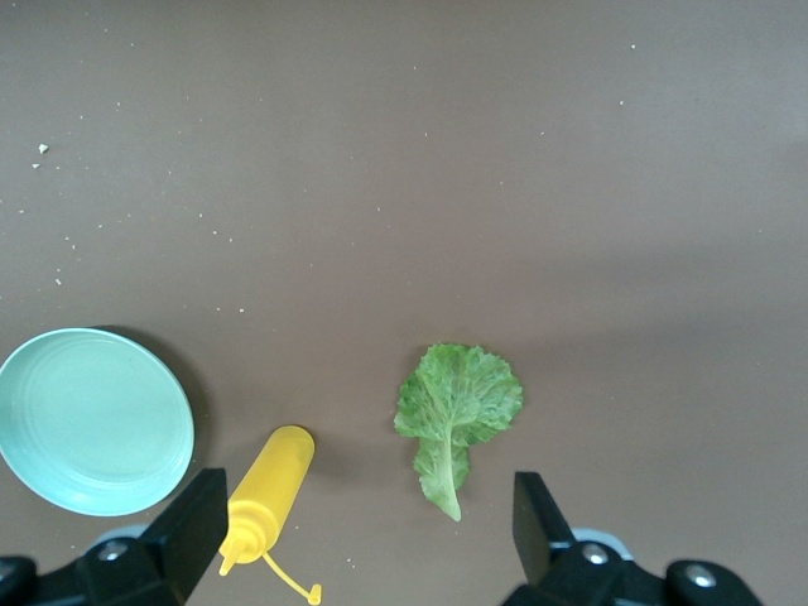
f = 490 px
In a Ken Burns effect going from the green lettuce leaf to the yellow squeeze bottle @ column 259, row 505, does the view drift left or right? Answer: Left.
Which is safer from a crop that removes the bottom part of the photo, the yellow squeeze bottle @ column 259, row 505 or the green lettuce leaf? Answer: The green lettuce leaf.
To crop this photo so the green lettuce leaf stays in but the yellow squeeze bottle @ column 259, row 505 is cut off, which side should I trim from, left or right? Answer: Left.
